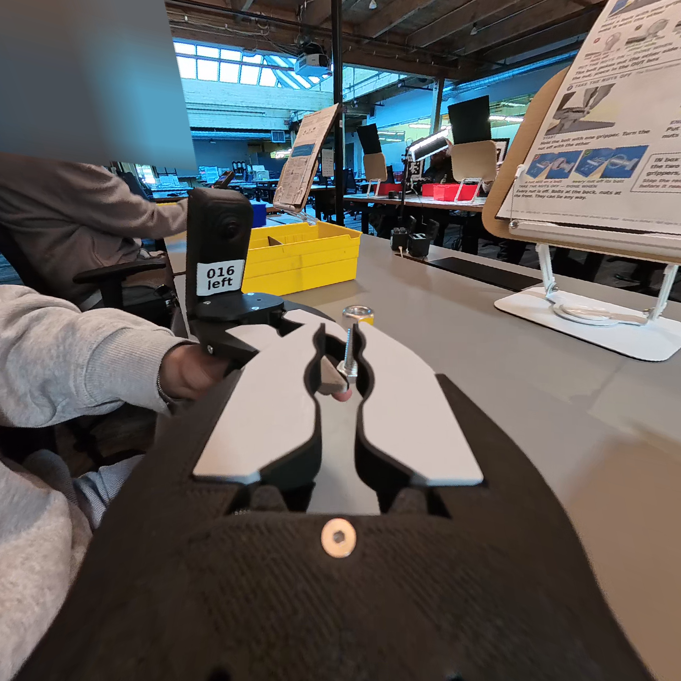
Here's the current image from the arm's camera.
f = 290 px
Camera-to-spot at pixel x=679, y=654 range?
[A] 14.3 centimeters [B] 8.7 centimeters
-> A
I need to know which is nearer the camera, the spot at pixel x=221, y=2 or the spot at pixel x=373, y=334.
[A] the spot at pixel x=221, y=2 [B] the spot at pixel x=373, y=334
-> B
checking depth order, the spot at pixel x=297, y=349 or the spot at pixel x=34, y=551 nearer the camera?
[A] the spot at pixel x=34, y=551 [B] the spot at pixel x=297, y=349
-> B
From where this photo was taken, how far away is the spot at pixel x=574, y=486?
[A] 22.1 centimeters [B] 11.1 centimeters
-> A
